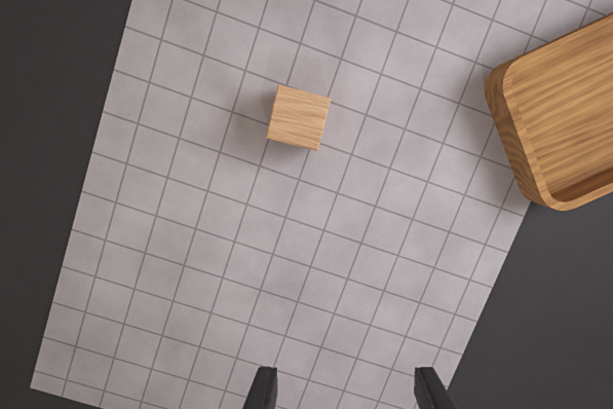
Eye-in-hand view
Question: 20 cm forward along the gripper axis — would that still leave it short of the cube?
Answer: No

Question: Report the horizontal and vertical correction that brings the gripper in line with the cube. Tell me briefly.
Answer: Go 3 cm to the left and 12 cm up.

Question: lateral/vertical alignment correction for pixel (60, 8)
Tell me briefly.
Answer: I'd say 21 cm to the left and 21 cm up.

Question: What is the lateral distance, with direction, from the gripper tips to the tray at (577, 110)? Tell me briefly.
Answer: Something like 19 cm to the right.

